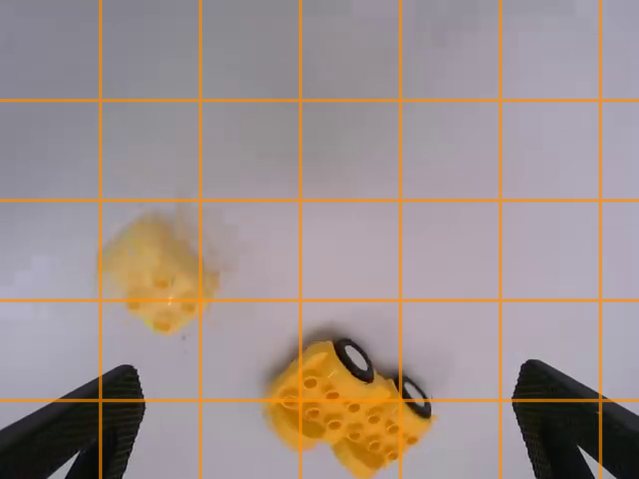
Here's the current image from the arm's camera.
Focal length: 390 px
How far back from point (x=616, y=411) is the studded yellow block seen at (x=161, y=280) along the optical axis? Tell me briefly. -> Roughly 3.9 inches farther from the camera.
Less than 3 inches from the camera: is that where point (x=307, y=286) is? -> nope
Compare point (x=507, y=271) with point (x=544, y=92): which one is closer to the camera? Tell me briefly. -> Going with point (x=544, y=92).
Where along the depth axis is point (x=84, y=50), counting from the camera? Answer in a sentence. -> I'd estimate 5.7 inches.
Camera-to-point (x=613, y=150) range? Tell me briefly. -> About 7.3 inches.
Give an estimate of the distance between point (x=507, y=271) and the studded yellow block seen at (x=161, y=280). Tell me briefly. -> About 6.9 inches apart.
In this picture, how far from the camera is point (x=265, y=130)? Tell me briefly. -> Somewhere near 6.5 inches.
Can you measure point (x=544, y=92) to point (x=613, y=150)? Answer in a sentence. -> It's about 2.0 inches.
